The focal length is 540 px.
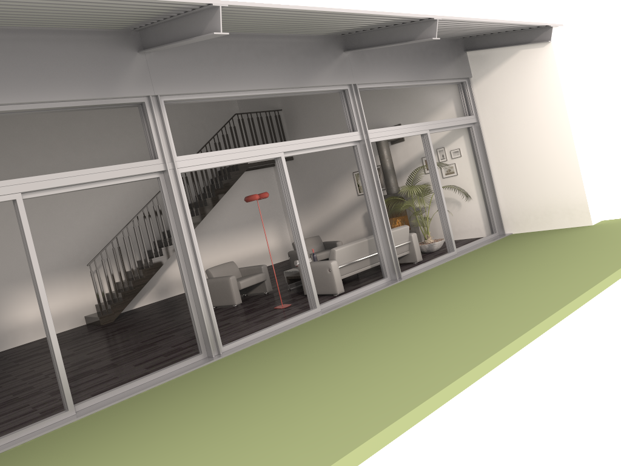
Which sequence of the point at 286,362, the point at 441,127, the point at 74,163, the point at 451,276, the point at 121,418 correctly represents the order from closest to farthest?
the point at 121,418
the point at 286,362
the point at 451,276
the point at 441,127
the point at 74,163

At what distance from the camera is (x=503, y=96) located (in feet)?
32.2

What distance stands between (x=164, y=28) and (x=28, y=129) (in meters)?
8.46

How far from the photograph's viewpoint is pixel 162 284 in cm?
1293

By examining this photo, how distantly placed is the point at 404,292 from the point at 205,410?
3584mm

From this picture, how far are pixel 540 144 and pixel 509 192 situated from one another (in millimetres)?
1070

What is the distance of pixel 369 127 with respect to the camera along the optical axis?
1241 cm

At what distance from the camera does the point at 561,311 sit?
4.96 m

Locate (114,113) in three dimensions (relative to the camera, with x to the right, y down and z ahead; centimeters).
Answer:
(-502, -252, 1376)

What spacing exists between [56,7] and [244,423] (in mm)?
3662

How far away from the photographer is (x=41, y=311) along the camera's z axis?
5204 millimetres

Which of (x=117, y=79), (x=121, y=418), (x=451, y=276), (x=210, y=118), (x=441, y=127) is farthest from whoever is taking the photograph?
(x=210, y=118)

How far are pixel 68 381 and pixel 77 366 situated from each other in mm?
791

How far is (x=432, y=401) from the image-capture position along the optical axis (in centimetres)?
370

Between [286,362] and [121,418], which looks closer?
[121,418]

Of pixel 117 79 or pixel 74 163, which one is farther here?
pixel 74 163

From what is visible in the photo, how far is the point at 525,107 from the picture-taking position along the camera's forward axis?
9549 mm

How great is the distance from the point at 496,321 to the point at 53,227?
32.1 ft

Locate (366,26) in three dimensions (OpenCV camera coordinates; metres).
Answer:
(0.75, -2.49, 7.22)

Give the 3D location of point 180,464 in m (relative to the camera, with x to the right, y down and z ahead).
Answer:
(-0.87, 1.68, 3.58)

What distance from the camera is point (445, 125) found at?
955 centimetres

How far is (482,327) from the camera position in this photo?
4956 millimetres

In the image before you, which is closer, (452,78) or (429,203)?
(452,78)
